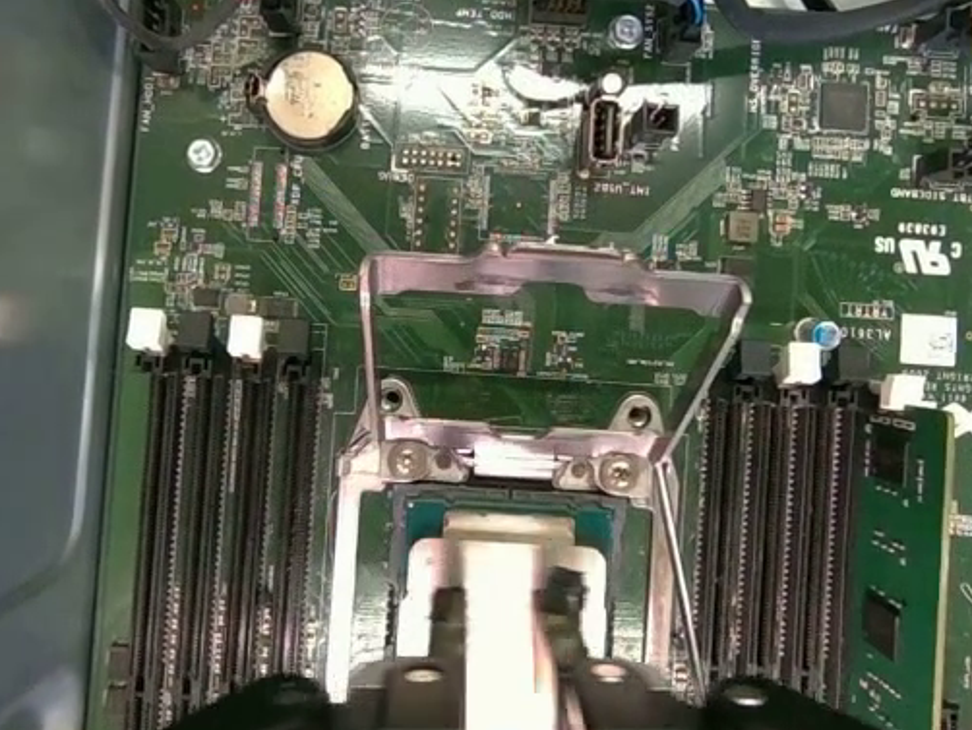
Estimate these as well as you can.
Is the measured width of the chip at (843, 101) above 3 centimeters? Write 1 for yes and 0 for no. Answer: 0
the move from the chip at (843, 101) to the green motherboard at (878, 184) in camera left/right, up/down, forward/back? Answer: Right by 0.8 centimeters / down by 1.9 centimeters / back by 0.0 centimeters
